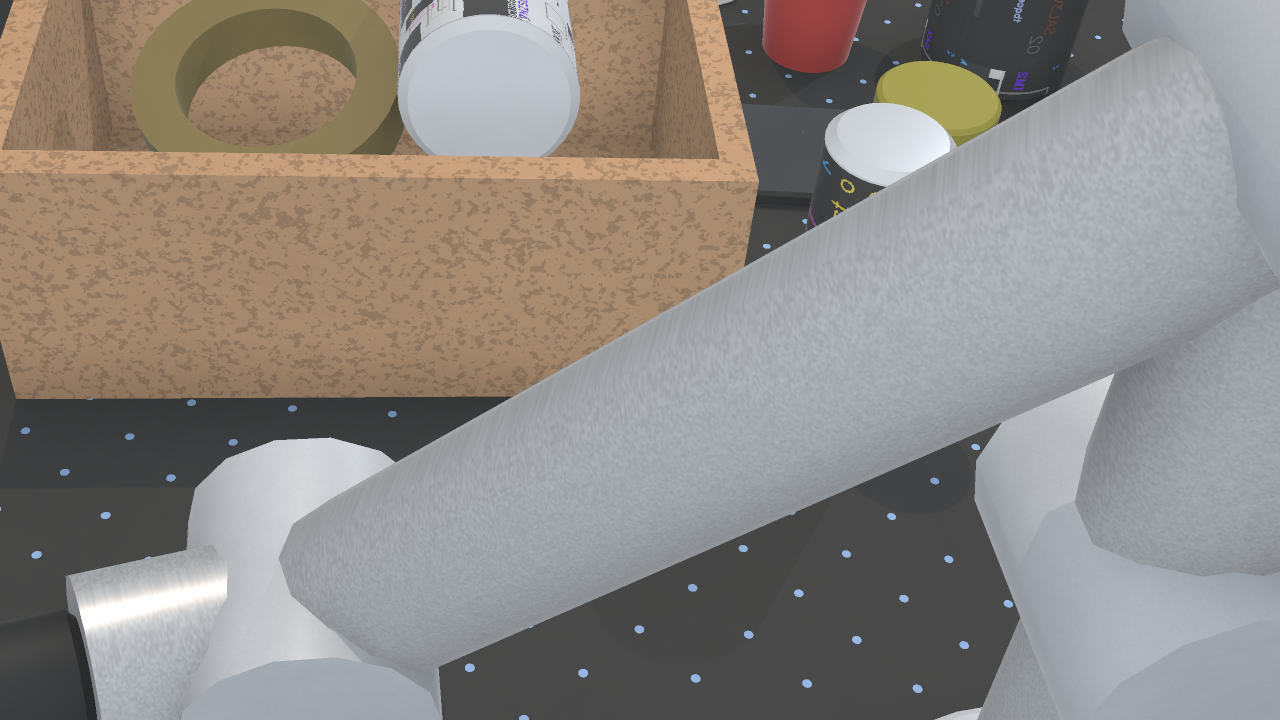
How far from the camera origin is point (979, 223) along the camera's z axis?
336 millimetres

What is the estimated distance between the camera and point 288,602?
18.59 inches

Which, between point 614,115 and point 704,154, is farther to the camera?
point 614,115

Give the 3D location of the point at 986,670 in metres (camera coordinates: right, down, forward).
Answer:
(0.133, 0.119, 0.611)

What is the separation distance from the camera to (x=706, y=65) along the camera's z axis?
2.212 ft

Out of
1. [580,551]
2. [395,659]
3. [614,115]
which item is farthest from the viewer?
[614,115]

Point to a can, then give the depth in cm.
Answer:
(487, 76), 63.6 cm

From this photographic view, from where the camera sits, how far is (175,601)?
47.5 centimetres

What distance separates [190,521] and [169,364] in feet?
0.487

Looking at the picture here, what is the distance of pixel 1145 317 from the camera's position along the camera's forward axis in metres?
0.327

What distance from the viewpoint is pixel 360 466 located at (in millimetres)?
519

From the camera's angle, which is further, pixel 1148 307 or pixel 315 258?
pixel 315 258

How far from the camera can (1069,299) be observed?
32.9cm

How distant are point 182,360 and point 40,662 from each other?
0.215 meters

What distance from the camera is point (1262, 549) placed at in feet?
1.208

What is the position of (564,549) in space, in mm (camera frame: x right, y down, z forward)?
(-20, 50, 417)

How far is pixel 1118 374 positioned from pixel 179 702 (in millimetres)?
283

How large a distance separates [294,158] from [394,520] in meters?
0.208
